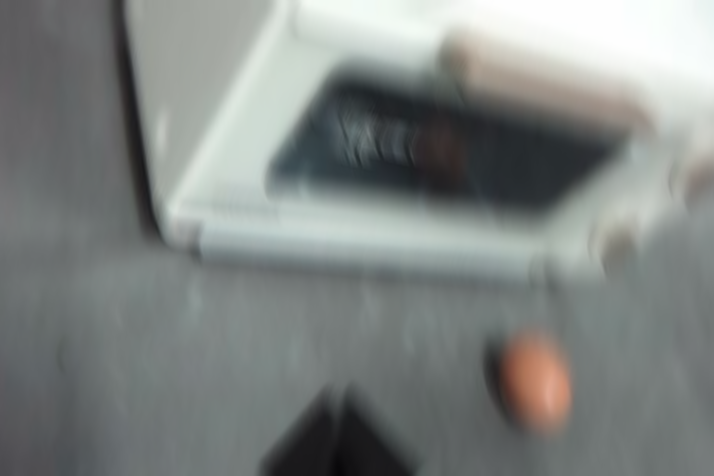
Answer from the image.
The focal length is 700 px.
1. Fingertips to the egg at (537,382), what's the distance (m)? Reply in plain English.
The egg at (537,382) sits 0.363 meters from the gripper's fingertips.
